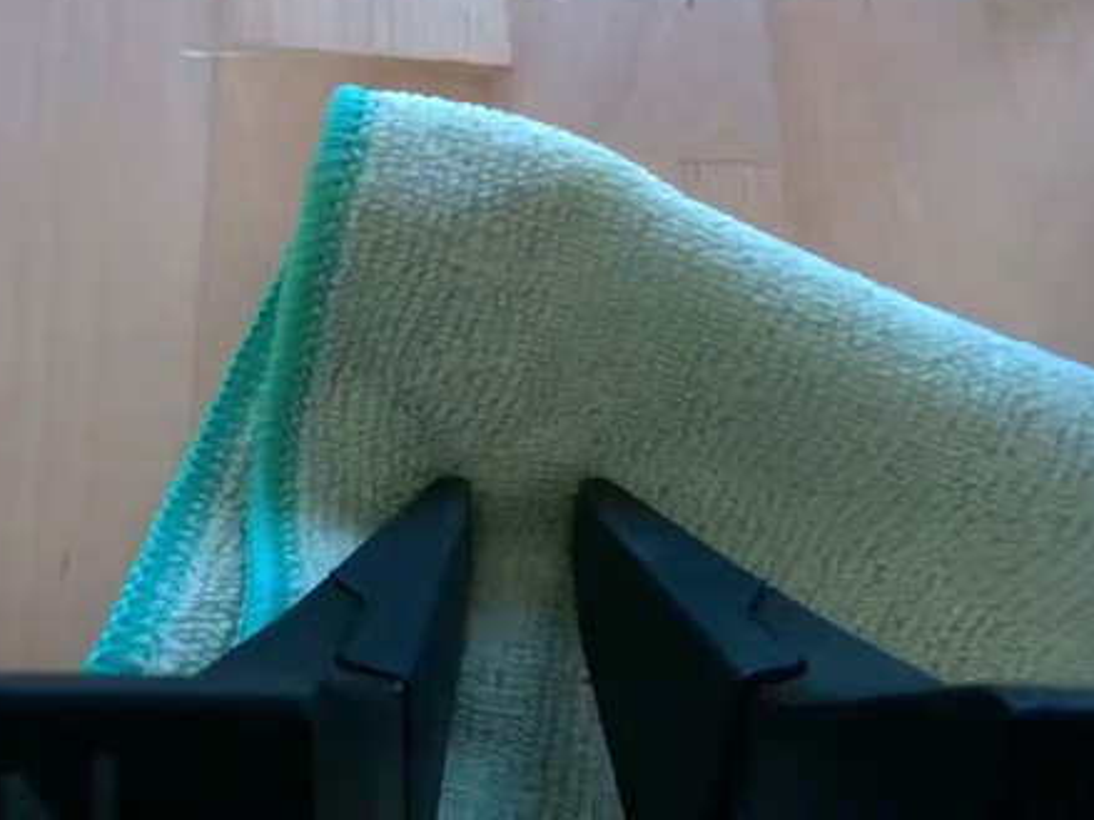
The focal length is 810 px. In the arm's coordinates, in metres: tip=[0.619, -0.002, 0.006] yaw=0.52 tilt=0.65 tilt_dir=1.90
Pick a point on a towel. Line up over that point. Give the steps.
Towel: pixel (534, 330)
Spot straight below the gripper: (520, 519)
Error right in the image ~ -0.001 m
Error up in the image ~ 0.022 m
Image right, in the arm's axes = (cos(yaw), sin(yaw)) = (cos(0.52), sin(0.52)) = (0.868, 0.497)
Image up, in the arm's axes = (-sin(yaw), cos(yaw)) = (-0.497, 0.868)
Move = error right * image right + error up * image up = -0.001 * (0.868, 0.497) + 0.022 * (-0.497, 0.868) = (-0.012, 0.019) m
Target = tip + move = (0.619, -0.002) + (-0.012, 0.019) = (0.607, 0.017) m
Length of the move = sqrt((-0.012)**2 + 0.019**2) = 0.022 m
Lined up before moving (within 0.02 m)? 0.022 >= 0.02, so no
